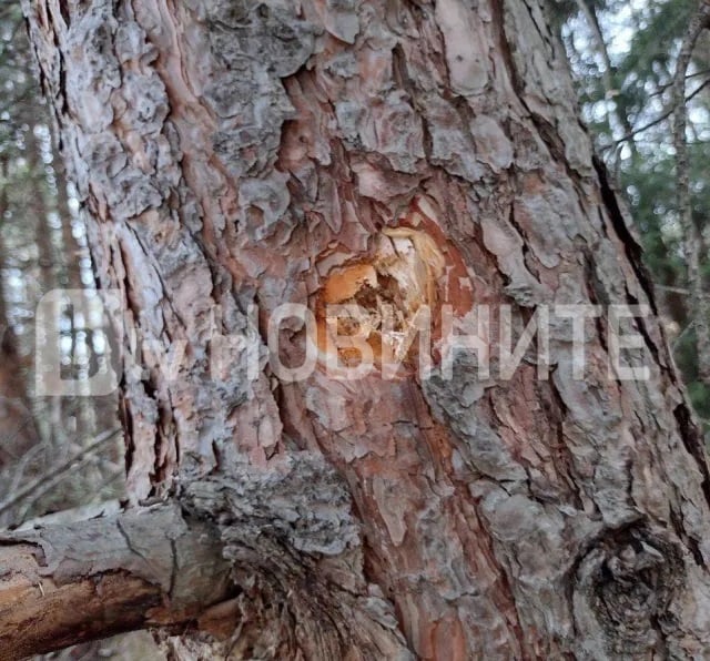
the knot on trunk @ (627, 590) how wide
Round it.
4 in.
